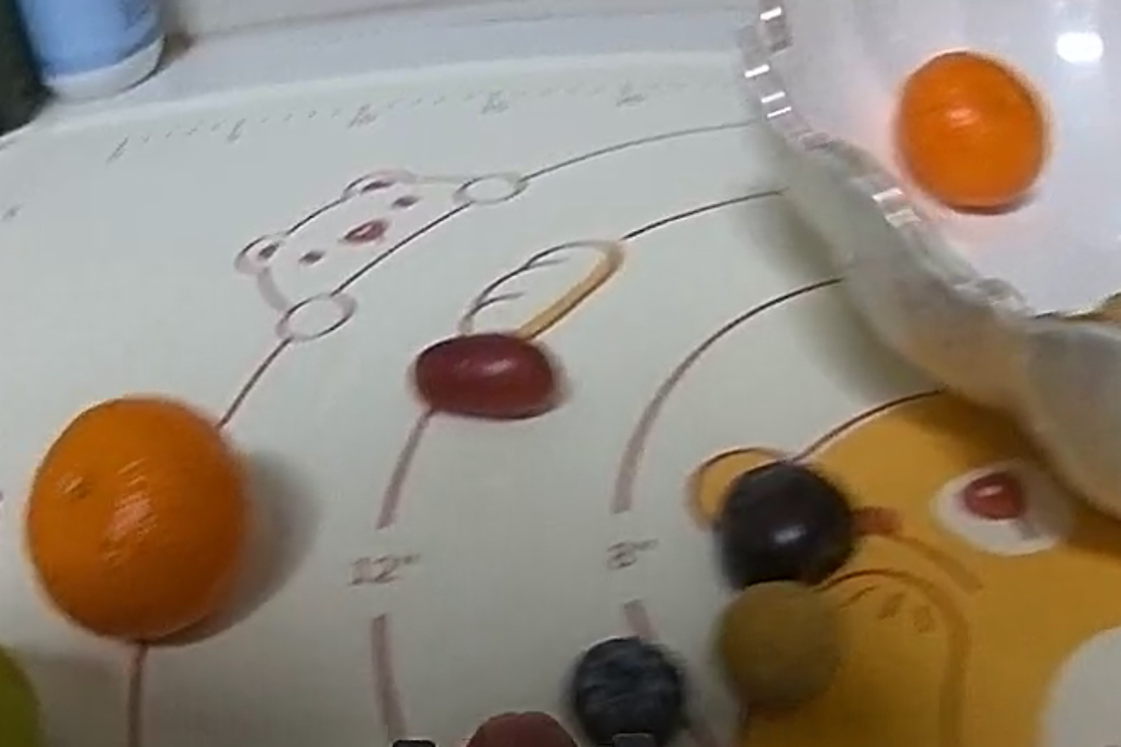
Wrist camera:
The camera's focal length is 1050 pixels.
On a centred gripper, which side is a bumper pad against the yellow-green grape seen at column 773, row 640 least needed, right or left?
[1] left [2] right
[1] left
If pixels are streamed from the bottom row upward, does the blueberry arrive after the dark grape seen at column 781, row 518?
[1] no [2] yes
[1] no
